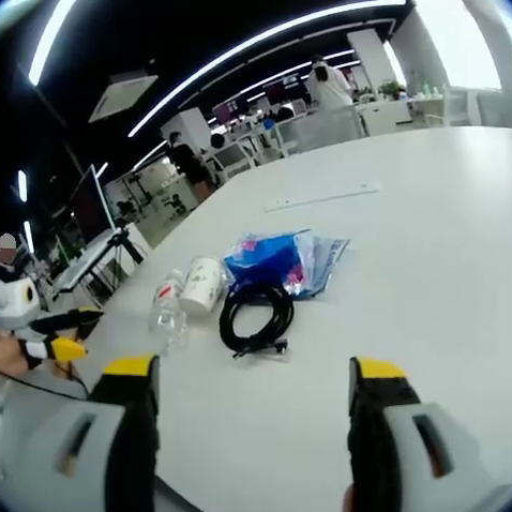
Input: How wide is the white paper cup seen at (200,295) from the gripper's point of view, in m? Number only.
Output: 0.054
